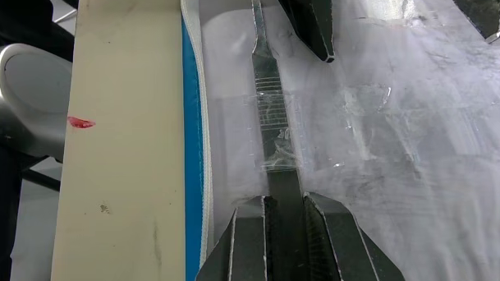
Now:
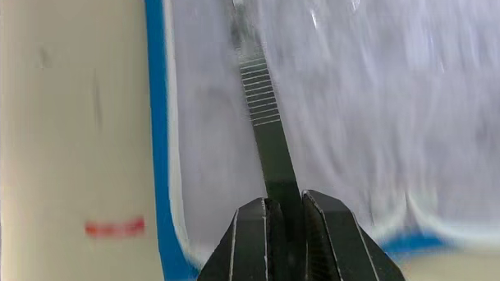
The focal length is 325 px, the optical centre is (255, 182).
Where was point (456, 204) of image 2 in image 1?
out of view
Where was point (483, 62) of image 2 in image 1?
out of view
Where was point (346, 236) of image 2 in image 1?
on the gripper
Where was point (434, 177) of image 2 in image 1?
out of view
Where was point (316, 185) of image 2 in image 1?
out of view
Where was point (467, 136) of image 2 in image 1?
out of view
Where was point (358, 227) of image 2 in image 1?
on the gripper
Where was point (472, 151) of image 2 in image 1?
out of view
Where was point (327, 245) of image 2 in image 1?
on the gripper
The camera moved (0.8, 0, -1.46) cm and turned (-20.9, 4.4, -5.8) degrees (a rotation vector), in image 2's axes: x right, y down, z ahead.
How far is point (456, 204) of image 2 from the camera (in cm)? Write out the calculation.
Match in image 1: out of view, so can't triangulate
Depth ≈ 12.6 cm
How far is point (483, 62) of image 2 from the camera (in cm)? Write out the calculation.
Match in image 1: out of view, so can't triangulate
Depth ≈ 13.1 cm
